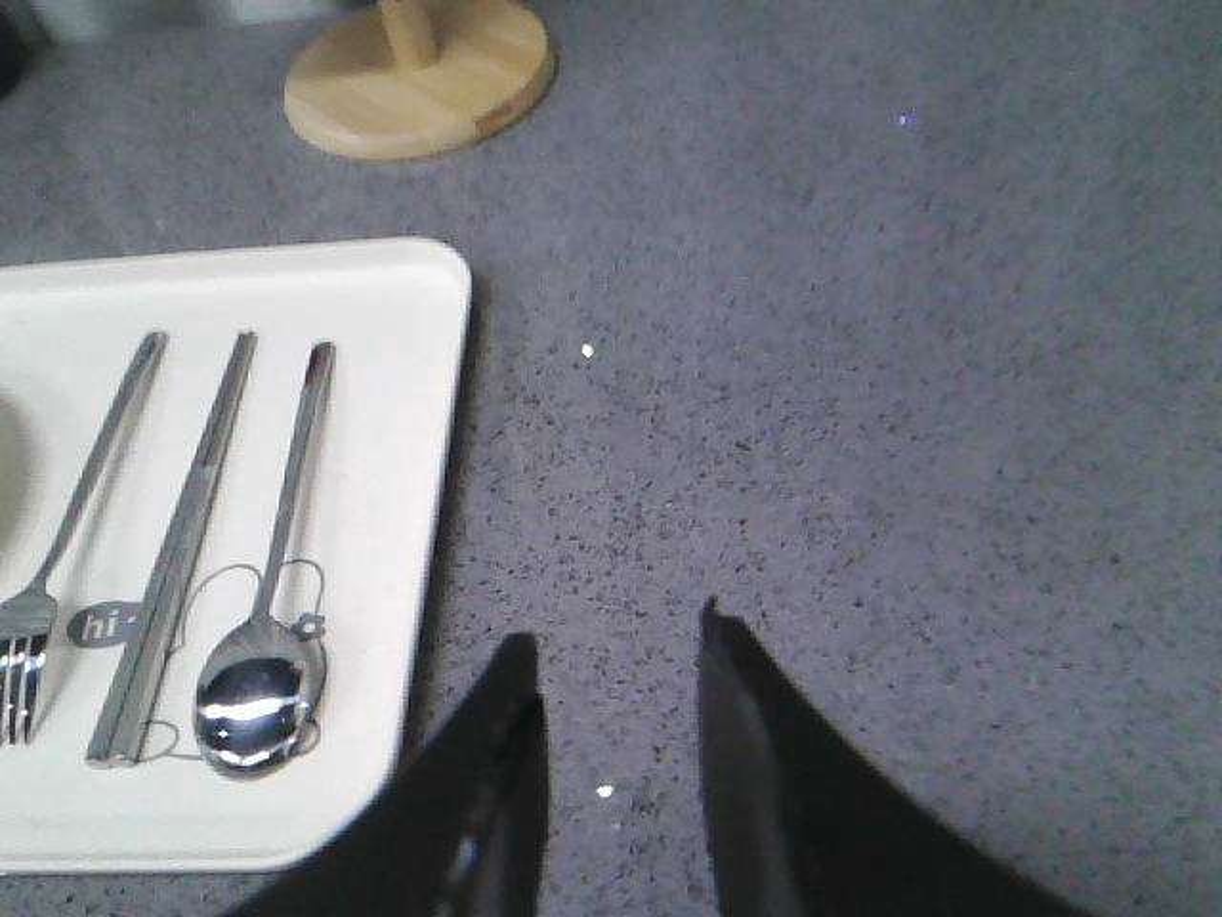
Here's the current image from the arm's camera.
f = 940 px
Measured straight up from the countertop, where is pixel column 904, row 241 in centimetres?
0 cm

